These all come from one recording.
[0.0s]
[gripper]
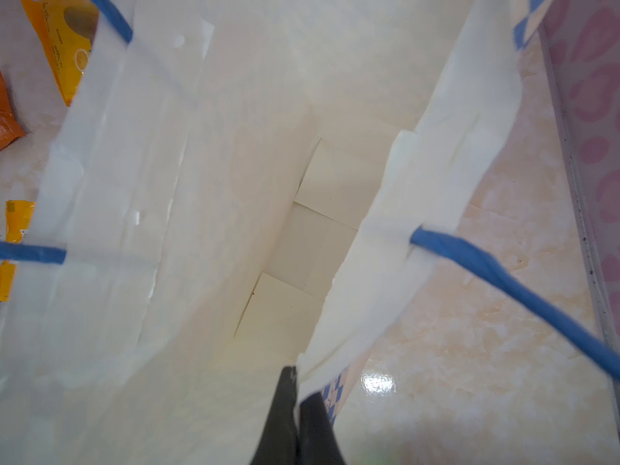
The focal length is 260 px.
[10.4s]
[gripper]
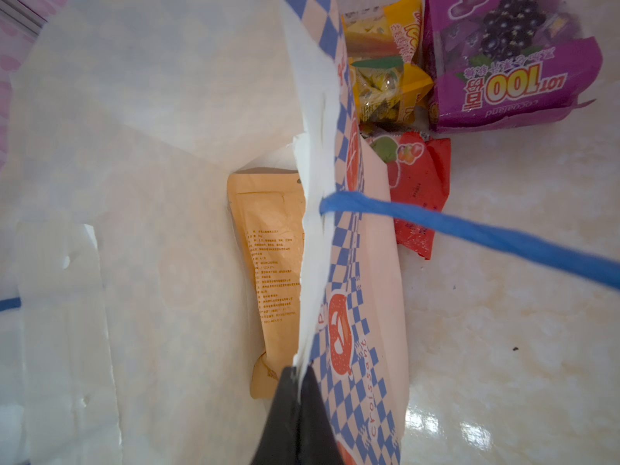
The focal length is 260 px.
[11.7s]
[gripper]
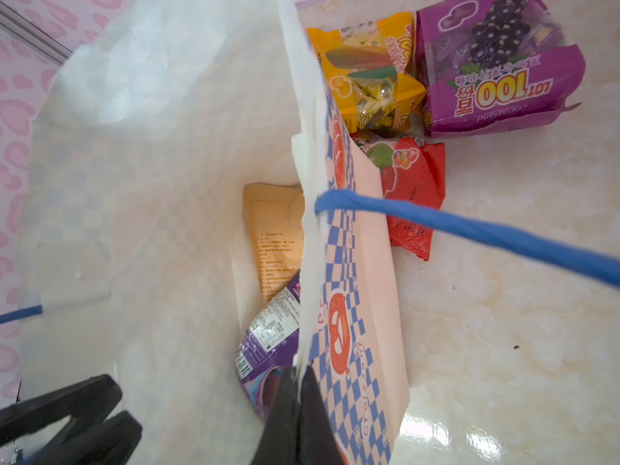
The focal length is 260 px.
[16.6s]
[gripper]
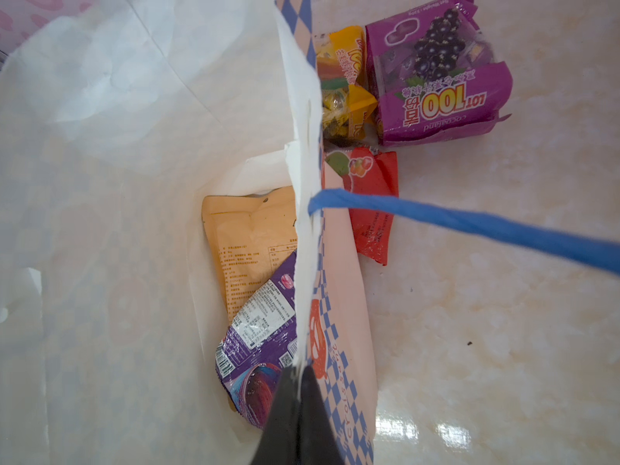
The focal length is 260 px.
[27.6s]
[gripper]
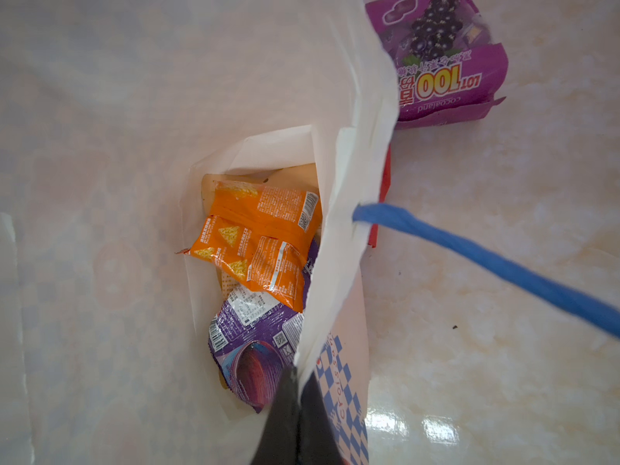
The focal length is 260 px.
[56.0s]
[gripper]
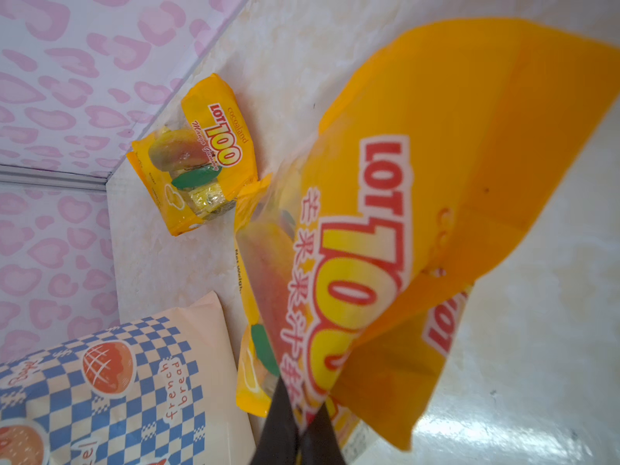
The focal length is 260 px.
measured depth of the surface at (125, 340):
24.2 centimetres
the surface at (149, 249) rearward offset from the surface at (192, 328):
21.3 centimetres
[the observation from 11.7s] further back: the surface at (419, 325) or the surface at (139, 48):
The surface at (419, 325)
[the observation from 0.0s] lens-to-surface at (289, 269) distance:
33.5 centimetres
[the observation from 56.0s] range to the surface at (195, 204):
30.4 centimetres
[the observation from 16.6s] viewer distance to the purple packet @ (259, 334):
27.0 centimetres
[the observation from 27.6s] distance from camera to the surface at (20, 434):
14.0 centimetres
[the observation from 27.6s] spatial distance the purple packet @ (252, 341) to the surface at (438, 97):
31.6 centimetres
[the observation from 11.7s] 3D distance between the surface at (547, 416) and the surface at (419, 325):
13.6 centimetres
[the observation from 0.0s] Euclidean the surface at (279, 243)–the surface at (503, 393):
31.2 centimetres
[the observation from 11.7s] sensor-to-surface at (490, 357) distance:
30.0 centimetres
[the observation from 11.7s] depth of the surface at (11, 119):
55.0 centimetres
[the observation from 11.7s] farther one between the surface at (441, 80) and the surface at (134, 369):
The surface at (441, 80)
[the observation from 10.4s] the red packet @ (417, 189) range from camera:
29.7 centimetres
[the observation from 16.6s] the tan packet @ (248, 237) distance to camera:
33.2 centimetres
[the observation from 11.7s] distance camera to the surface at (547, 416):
27.7 centimetres
